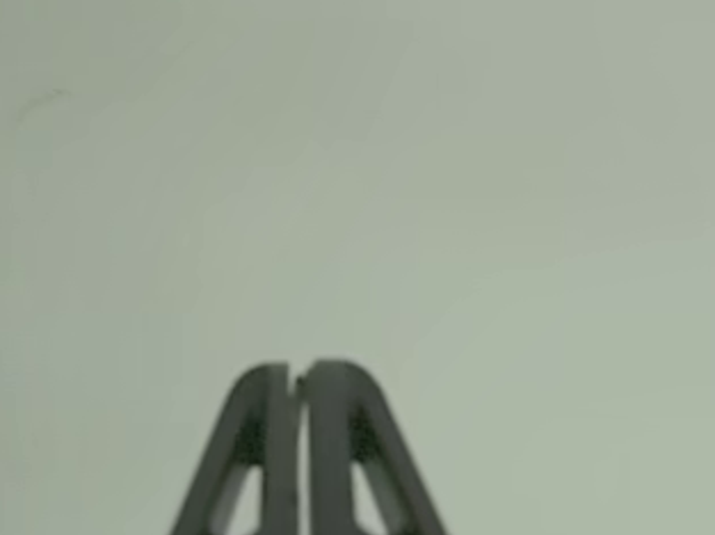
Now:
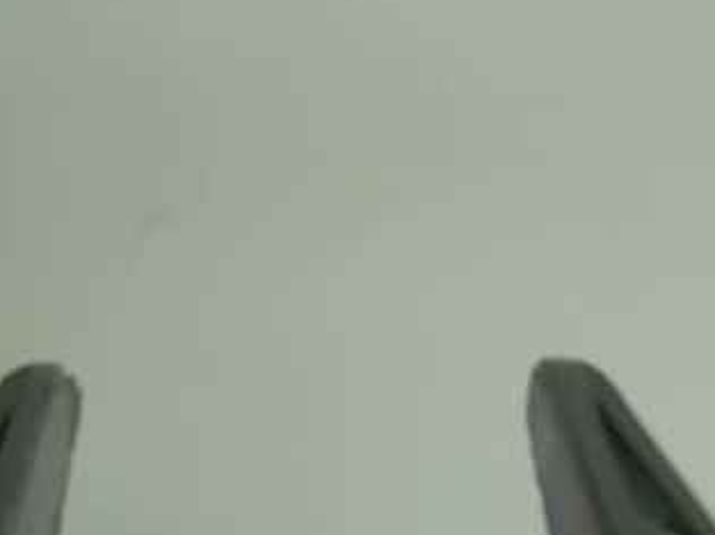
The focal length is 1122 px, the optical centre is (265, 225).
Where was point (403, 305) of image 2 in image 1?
[273, 243]
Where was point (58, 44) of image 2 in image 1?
out of view
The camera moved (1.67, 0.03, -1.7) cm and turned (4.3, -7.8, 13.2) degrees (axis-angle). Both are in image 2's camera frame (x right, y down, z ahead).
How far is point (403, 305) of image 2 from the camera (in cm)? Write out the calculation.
In image 1: (273, 243)
Lens distortion: small
Without the rotation = (273, 243) rotated by (-4.3, 7.8, -13.2) degrees = (440, 307)
Parallax in x = 440 - 403 = 37 px
Pixels from centre = 440 - 265 = 175 px
Depth = (focal length * move right - pixels from centre * move ahead) / parallax = (1122 * 1.67 - 175 * (-1.7)) / 37 = (1873.74 - (-297.5)) / 37 = 2171.24 / 37 = 58.7 cm
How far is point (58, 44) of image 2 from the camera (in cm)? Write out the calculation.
In image 1: out of view, so can't triangulate
Depth by eye ~ 52.6 cm
